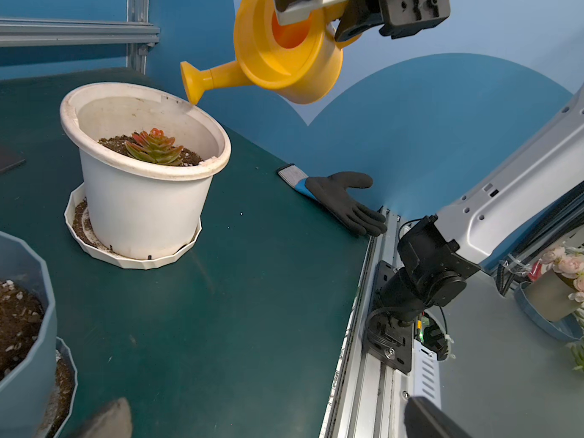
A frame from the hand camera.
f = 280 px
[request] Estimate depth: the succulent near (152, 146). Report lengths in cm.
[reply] Looks like 30.4 cm.
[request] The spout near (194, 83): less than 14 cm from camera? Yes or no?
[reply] no
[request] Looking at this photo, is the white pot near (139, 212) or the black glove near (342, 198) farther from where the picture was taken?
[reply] The black glove, by depth.
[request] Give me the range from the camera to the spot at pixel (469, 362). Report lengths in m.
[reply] 0.454 m or so.
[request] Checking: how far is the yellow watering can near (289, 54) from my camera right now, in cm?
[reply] About 28.6 cm from the camera.
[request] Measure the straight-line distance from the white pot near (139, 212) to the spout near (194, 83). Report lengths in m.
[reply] I get 0.154 m.
